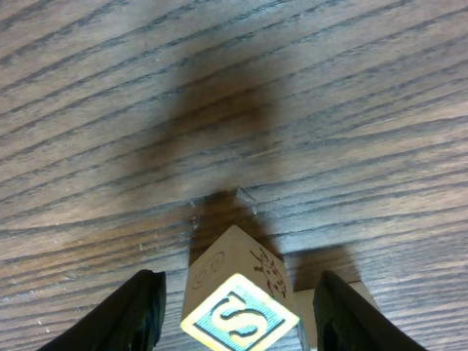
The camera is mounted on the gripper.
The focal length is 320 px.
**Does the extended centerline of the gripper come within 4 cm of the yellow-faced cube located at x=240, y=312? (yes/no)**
Yes.

